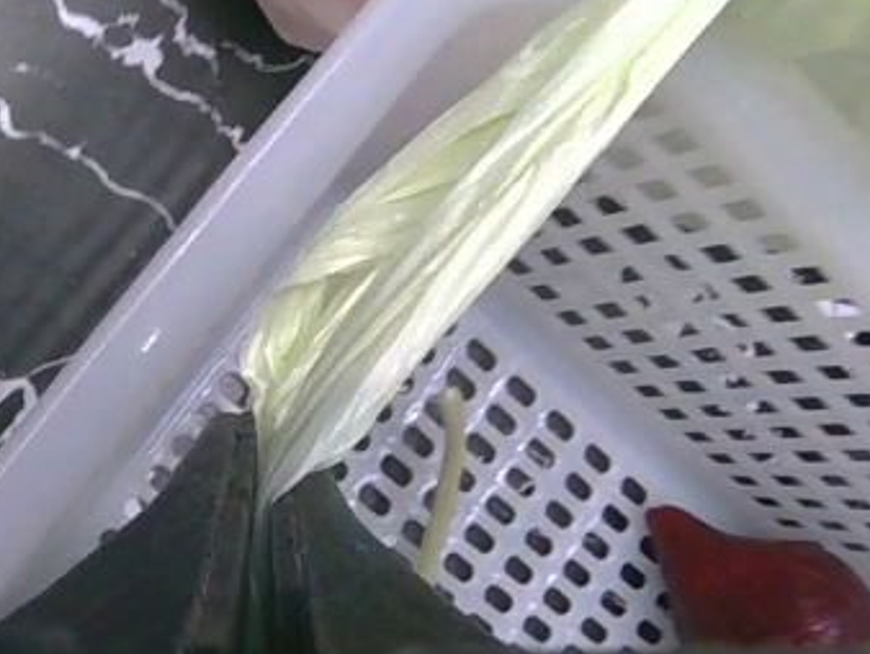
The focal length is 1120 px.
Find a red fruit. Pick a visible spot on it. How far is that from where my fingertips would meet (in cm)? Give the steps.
Where the fingertips would meet: at (255, 450), depth ≈ 14.9 cm
Red fruit: at (768, 596), depth ≈ 28.9 cm
Forward = object depth - fingertip depth = 28.9 - 14.9 = 14.0 cm
Right of the fingertips ≈ 13.1 cm
Down from the fingertips ≈ 5.5 cm
Total distance = sqrt(forward^2 + right^2 + down^2) = sqrt(14.0^2 + 13.1^2 + 5.5^2) = 19.9 cm
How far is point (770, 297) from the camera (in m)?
0.234
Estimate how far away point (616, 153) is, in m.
0.222
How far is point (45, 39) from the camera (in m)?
0.261
